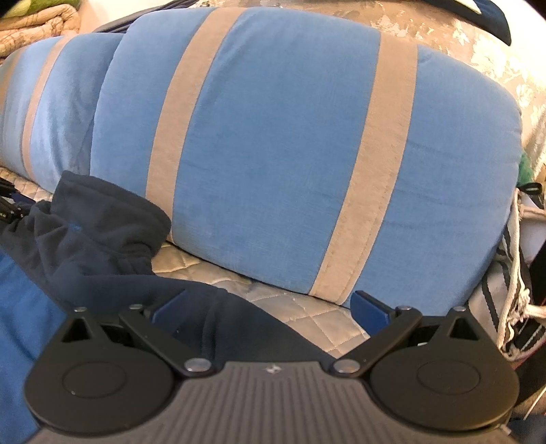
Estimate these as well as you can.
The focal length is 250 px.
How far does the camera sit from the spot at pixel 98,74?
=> ~28.4 centimetres
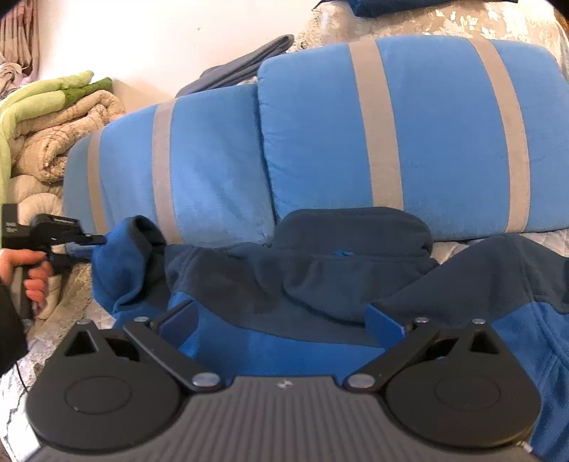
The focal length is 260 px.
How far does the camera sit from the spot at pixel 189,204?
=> ~42.6 centimetres
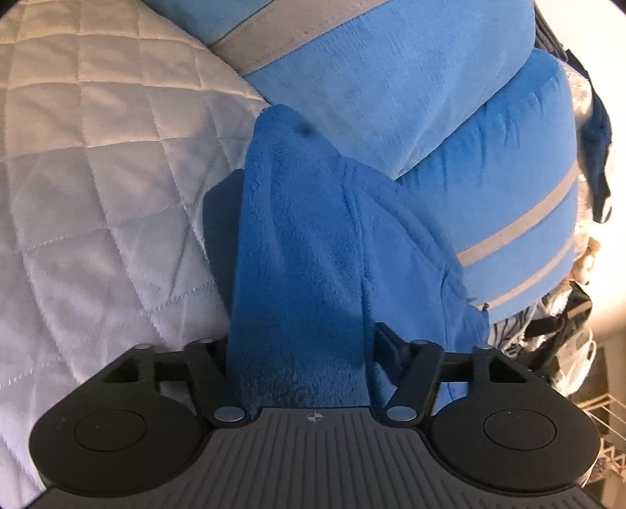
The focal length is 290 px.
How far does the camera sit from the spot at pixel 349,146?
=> ~25.3 centimetres
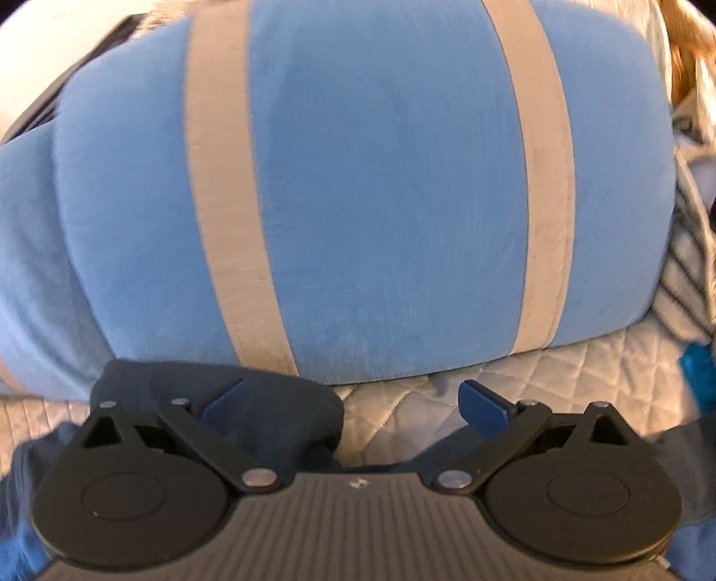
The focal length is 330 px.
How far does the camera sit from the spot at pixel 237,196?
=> ~18.6 centimetres
